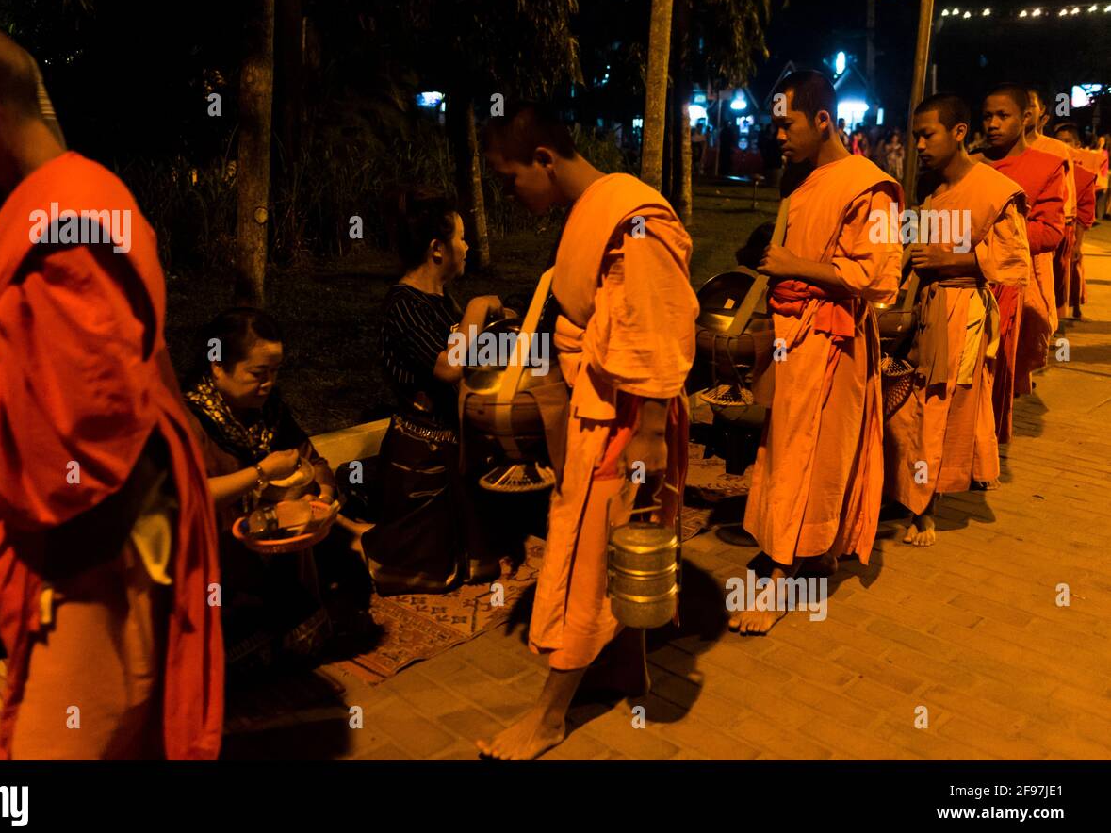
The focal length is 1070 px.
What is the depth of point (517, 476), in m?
3.928
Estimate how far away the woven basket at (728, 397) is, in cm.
471.9
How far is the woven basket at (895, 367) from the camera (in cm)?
519.1
